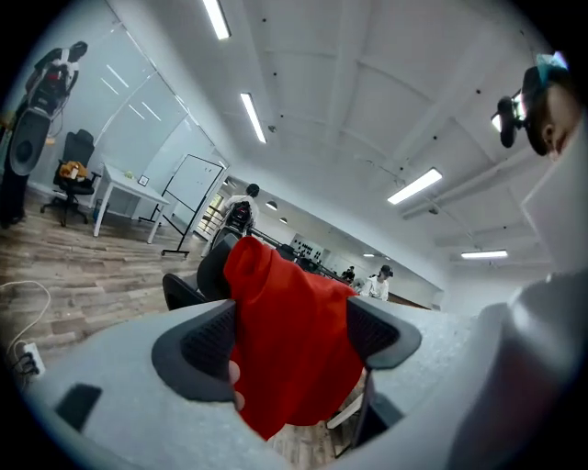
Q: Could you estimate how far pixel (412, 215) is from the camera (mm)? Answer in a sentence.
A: From the lens, pixel (412, 215) is about 3260 millimetres away.
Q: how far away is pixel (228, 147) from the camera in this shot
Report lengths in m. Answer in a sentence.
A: From where the picture was taken, pixel (228, 147) is about 3.551 metres away.
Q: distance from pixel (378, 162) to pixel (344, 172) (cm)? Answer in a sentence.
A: A string stretched from pixel (378, 162) to pixel (344, 172) would measure 117.1 centimetres.
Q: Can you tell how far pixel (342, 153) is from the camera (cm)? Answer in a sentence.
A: The distance from the camera to pixel (342, 153) is 330.4 centimetres.
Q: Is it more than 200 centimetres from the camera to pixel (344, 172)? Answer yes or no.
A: Yes
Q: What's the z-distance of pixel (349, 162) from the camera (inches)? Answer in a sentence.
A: The distance from the camera to pixel (349, 162) is 135.7 inches.
